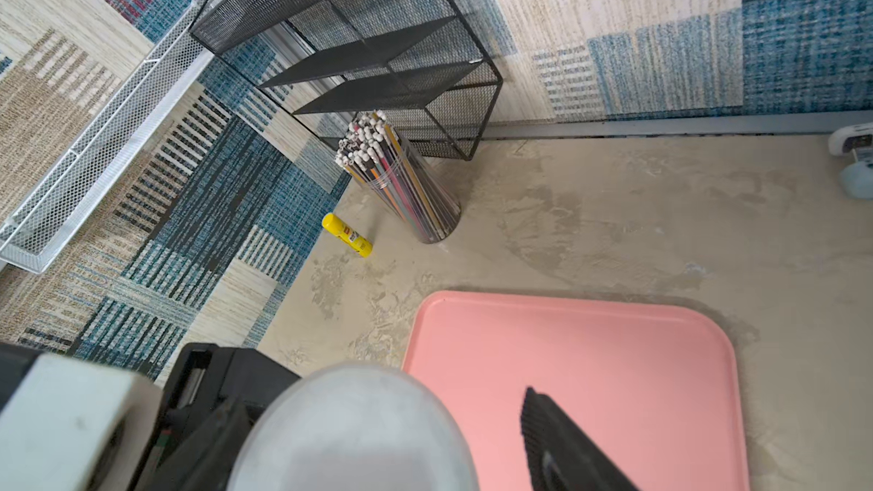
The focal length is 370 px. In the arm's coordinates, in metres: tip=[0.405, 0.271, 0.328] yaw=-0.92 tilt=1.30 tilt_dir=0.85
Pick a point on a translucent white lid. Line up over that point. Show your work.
Translucent white lid: at (350, 456)
Where the gripper would land: (389, 421)
Offset right in the picture ~ -0.002 m
Offset up in the picture ~ -0.009 m
Picture right, in the arm's axes = (cos(yaw), sin(yaw)) = (cos(-0.92), sin(-0.92)) = (0.606, -0.796)
Picture up, in the arm's axes = (-sin(yaw), cos(yaw)) = (0.796, 0.606)
Move = offset right * picture right + offset up * picture up = -0.002 * (0.606, -0.796) + (-0.009) * (0.796, 0.606) = (-0.008, -0.004) m
Goal = tip + move = (0.405, 0.271) + (-0.008, -0.004) = (0.397, 0.267) m
Length of the move = sqrt((-0.008)**2 + (-0.004)**2) = 0.009 m
Lined up to begin with (within 0.02 m)? 0.009 < 0.02, so yes
